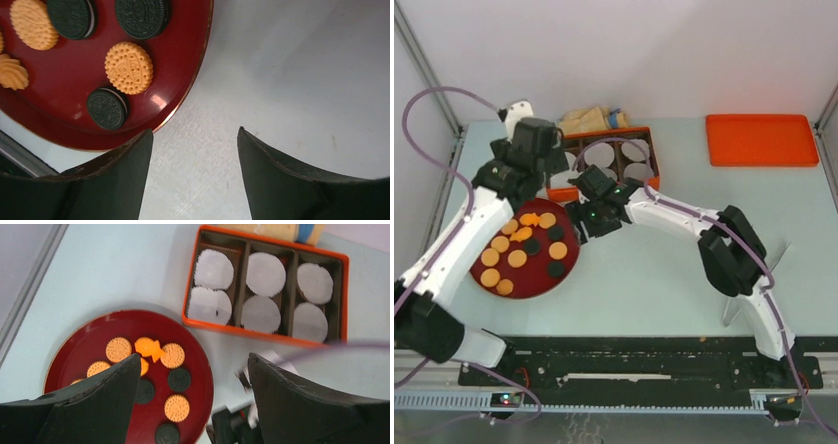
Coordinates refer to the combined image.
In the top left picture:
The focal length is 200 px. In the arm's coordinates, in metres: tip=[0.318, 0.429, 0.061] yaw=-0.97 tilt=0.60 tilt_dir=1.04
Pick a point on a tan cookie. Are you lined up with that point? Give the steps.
Tan cookie: pixel (129, 68)
Spot straight below the gripper: (208, 111)
Offset right in the picture ≈ -0.072 m
Offset up in the picture ≈ 0.041 m
Picture right, in the arm's axes = (cos(yaw), sin(yaw)) = (cos(-0.97), sin(-0.97)) = (0.565, -0.825)
Picture up, in the arm's axes = (-sin(yaw), cos(yaw)) = (0.825, 0.565)
Move = offset right × picture right + offset up × picture up = -0.072 × (0.565, -0.825) + 0.041 × (0.825, 0.565) = (-0.007, 0.083) m
Goal = tip + move = (0.318, 0.429) + (-0.007, 0.083) = (0.311, 0.512) m
Distance to move = √((-0.007)² + 0.083²) = 0.083 m
Lined up (within 0.02 m)? 0.083 ≥ 0.02, so no
